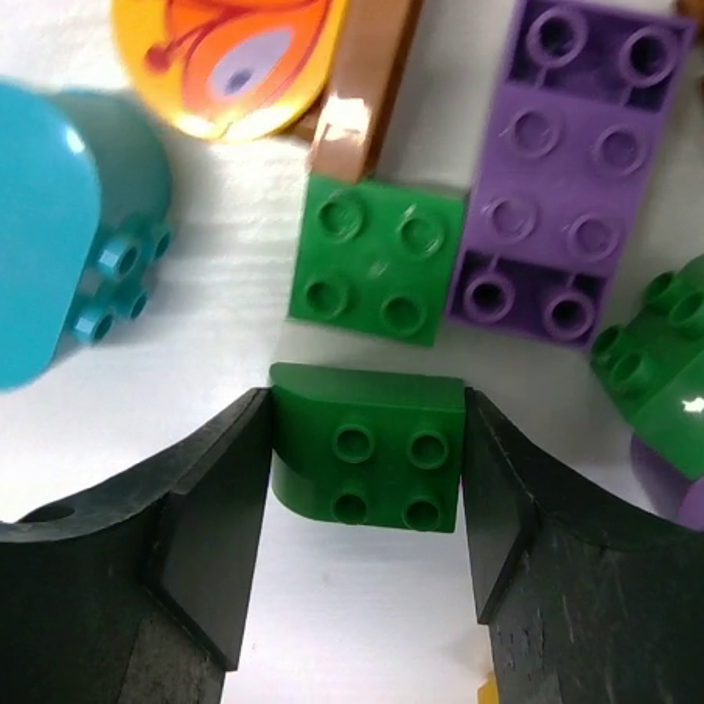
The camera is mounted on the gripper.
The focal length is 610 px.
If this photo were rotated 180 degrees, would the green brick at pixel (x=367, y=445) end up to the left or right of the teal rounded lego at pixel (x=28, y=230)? left
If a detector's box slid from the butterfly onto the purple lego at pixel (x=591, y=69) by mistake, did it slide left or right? right
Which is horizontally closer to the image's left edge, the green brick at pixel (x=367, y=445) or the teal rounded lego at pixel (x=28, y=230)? the teal rounded lego
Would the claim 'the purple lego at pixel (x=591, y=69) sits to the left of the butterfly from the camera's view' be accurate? no
